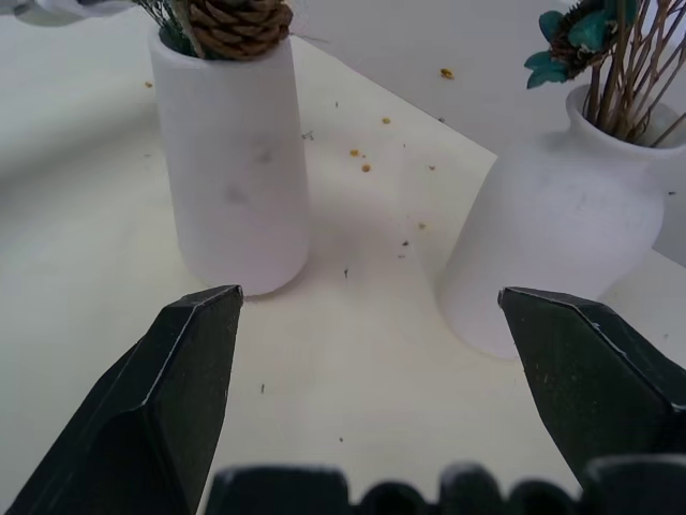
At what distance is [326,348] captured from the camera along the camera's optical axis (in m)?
0.25

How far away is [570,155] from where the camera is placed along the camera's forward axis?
177mm

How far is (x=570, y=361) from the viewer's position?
0.251 feet

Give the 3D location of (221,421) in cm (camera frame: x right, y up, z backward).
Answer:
(-2.5, -3.5, -8.9)

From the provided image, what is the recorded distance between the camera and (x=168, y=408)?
0.205ft

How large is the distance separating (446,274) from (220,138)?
0.500 ft

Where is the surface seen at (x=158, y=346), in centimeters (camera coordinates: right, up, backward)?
(-2.8, -1.4, -6.6)

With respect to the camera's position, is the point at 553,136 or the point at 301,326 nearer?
the point at 553,136

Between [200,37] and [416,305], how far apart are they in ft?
0.65

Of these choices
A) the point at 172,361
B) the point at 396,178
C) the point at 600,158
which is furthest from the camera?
the point at 396,178

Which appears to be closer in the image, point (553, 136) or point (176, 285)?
point (553, 136)

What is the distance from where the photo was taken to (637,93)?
0.502ft

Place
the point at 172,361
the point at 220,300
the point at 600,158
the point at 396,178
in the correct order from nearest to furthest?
1. the point at 172,361
2. the point at 220,300
3. the point at 600,158
4. the point at 396,178

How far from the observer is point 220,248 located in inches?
8.64

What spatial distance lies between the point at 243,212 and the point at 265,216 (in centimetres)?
1.1

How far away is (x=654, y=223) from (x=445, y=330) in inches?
4.91

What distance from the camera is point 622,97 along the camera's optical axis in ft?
0.51

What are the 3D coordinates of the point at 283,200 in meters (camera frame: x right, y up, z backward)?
(-0.027, 0.028, -0.209)

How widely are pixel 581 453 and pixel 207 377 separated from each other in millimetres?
69

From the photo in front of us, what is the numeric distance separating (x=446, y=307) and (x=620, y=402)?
0.629 ft

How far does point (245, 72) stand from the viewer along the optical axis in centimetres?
15.8

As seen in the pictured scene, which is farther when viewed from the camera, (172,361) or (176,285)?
(176,285)

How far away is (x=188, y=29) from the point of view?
14.6 cm
